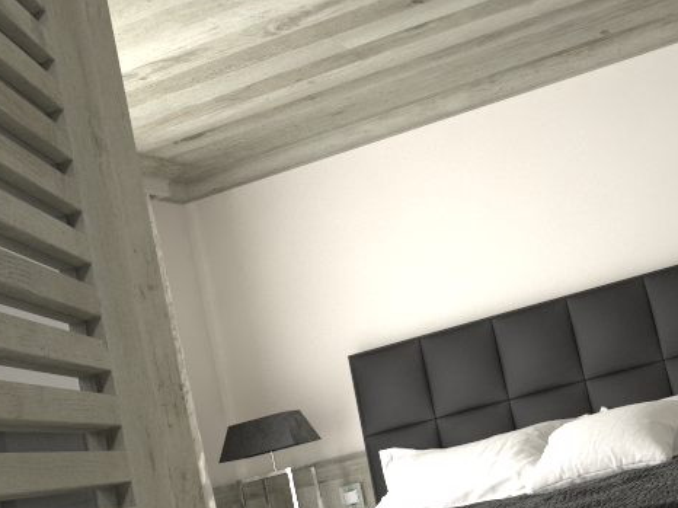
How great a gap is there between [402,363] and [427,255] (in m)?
0.57

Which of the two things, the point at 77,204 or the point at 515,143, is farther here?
the point at 515,143

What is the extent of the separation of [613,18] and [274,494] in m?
3.06

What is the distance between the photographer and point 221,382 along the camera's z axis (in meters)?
7.06

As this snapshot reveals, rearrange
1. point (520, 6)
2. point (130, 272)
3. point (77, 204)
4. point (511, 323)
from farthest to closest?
point (511, 323)
point (520, 6)
point (130, 272)
point (77, 204)

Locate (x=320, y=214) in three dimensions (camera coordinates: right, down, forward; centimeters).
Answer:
(-9, -21, 687)

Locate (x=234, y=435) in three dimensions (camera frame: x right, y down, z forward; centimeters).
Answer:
(-51, 90, 650)

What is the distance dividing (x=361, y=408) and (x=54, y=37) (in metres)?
5.05

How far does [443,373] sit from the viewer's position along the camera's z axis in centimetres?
637

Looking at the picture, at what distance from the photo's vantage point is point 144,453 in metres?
1.62

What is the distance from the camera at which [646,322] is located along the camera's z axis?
5943 mm

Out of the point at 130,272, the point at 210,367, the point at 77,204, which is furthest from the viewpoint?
the point at 210,367

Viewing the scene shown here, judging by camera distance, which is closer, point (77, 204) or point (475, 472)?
point (77, 204)

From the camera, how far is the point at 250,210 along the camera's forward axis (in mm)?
7054

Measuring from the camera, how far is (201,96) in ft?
18.8

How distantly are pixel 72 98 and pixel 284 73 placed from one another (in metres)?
4.02

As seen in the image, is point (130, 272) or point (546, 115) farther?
point (546, 115)

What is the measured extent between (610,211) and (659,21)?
0.96m

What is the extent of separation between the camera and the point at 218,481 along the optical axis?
6.83 metres

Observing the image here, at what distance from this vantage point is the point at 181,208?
7.21m

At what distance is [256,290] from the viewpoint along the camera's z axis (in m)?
7.01

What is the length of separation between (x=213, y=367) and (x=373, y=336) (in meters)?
0.95

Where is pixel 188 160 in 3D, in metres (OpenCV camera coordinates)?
(-0.77, -0.49, 6.73)
